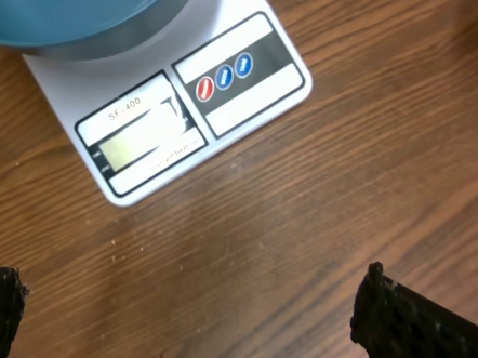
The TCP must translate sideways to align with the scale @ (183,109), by 6 mm to the left.
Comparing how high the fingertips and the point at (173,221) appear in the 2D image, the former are lower.
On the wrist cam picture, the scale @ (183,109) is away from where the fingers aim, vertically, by 5 mm up.
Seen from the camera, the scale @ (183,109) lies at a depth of 221 mm.
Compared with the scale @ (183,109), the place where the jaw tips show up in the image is lower.
